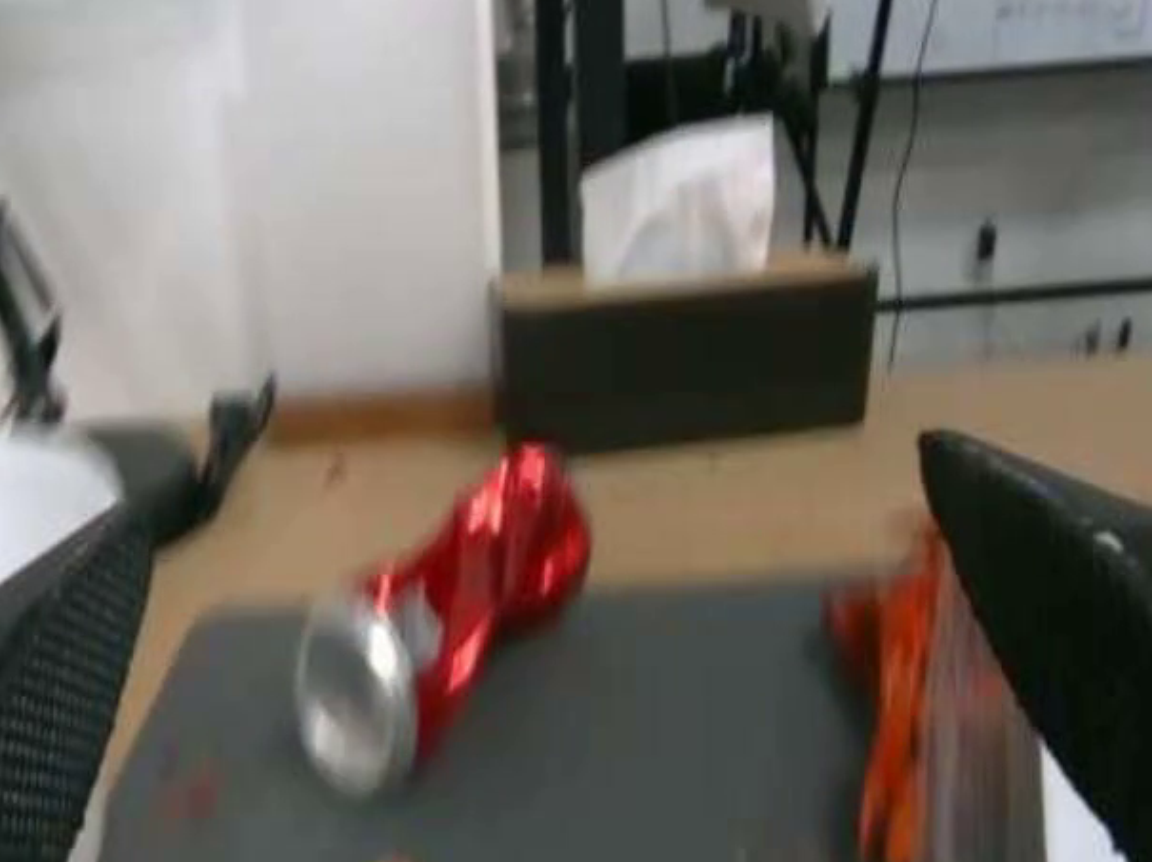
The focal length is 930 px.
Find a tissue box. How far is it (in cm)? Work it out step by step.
Location: (602, 366)
Endpoints: (495, 365), (871, 341)
Span in pixels = sqrt((871 - 495)^2 + (365 - 341)^2) = 377 px
True span: about 23.4 cm
Depth = focal length * true span / span in pixels = 930 * 23.4 / 377 = 57.7 cm
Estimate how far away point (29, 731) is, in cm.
8.7
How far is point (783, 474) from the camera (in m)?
0.545
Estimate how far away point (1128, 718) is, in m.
0.085
